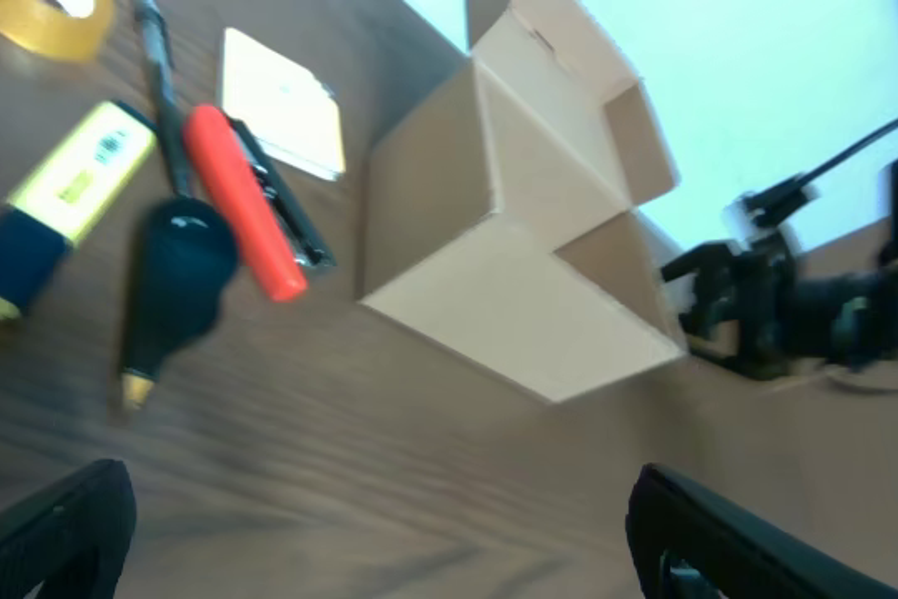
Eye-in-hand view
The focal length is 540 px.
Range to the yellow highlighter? 19.9 cm.
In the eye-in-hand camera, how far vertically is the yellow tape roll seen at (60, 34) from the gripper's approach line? Up by 7.4 cm.
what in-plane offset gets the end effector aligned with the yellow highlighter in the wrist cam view Left by 11.6 cm / up by 1.8 cm.
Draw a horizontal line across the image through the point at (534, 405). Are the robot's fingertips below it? Yes.
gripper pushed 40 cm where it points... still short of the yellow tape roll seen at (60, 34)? No.
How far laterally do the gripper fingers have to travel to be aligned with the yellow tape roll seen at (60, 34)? Left by 13.9 cm.
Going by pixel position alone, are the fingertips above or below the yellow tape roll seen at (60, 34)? Below.
